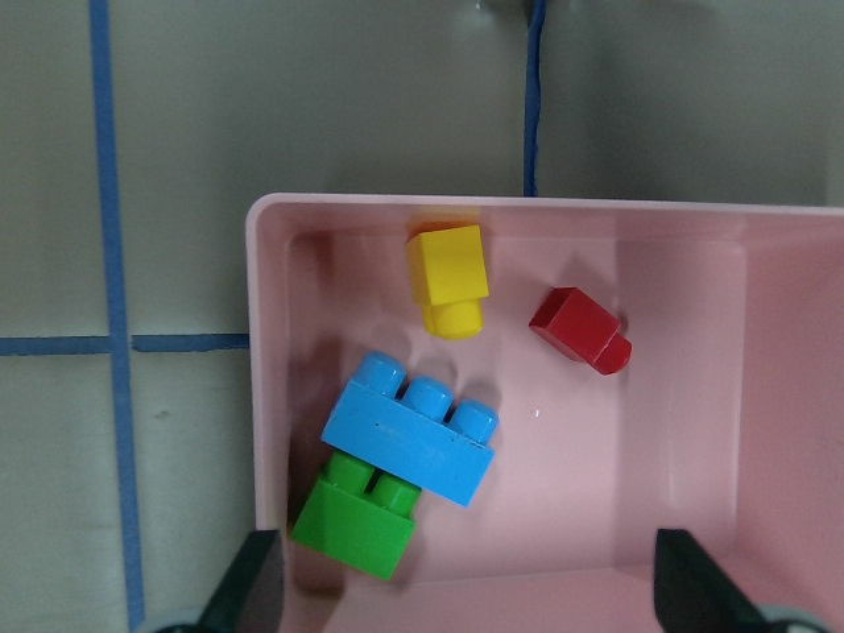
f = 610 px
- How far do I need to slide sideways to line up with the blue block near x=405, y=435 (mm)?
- 25 millimetres left.
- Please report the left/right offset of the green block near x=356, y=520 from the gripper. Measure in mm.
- 53 millimetres left.
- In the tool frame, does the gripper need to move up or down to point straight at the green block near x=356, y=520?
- Down.
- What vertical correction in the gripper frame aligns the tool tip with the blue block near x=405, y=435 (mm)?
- 29 millimetres down.
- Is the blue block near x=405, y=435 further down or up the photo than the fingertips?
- Up.
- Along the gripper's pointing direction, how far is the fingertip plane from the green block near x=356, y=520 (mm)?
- 177 millimetres.
